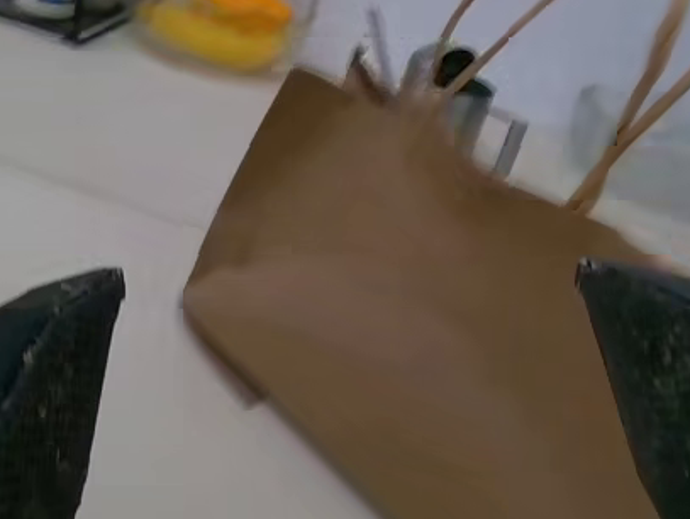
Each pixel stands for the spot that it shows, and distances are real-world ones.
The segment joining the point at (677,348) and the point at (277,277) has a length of 21.0 centimeters.
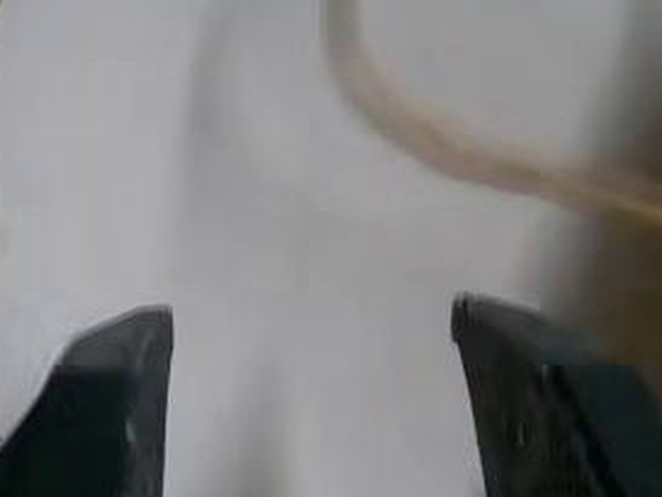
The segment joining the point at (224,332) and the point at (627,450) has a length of 8.9 centimeters.
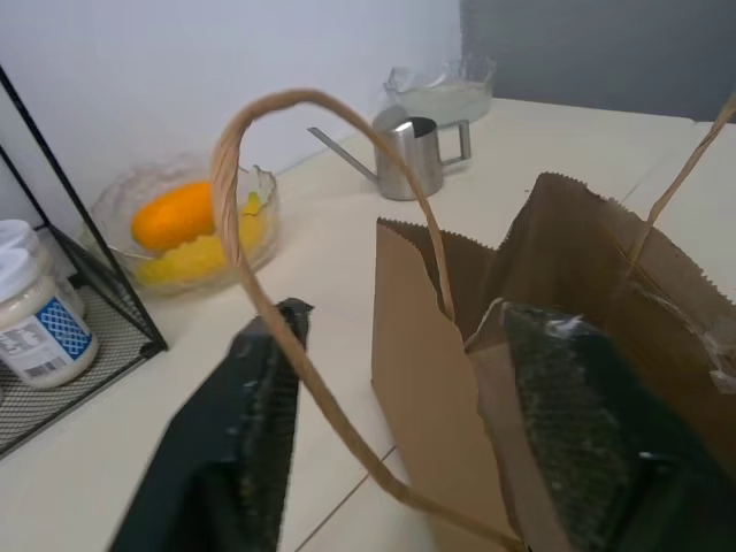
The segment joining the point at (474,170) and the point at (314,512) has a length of 41.3 centimeters.
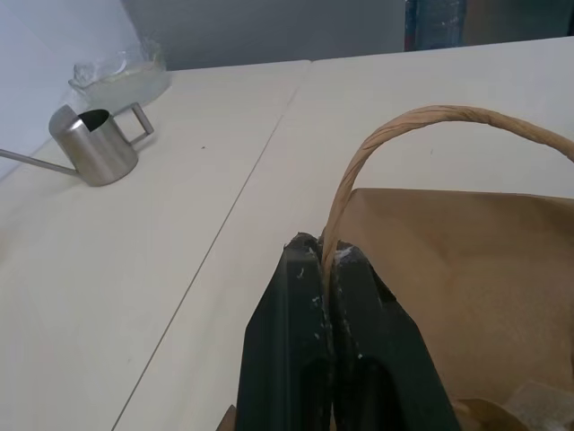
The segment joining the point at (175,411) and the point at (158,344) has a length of 5.5 centimeters.
